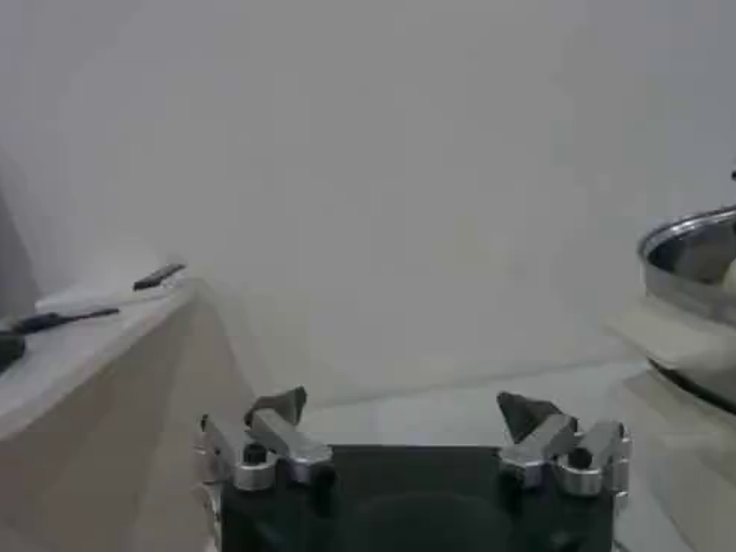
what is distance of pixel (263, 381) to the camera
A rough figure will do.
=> 0.71 m
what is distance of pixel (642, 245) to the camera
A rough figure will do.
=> 0.38 m
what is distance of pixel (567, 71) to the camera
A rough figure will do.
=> 0.56 m
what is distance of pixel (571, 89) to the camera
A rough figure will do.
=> 0.57 m
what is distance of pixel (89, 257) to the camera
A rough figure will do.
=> 0.68 m
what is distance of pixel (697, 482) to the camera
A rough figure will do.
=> 0.34 m
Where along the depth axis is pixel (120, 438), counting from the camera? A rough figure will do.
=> 0.75 m
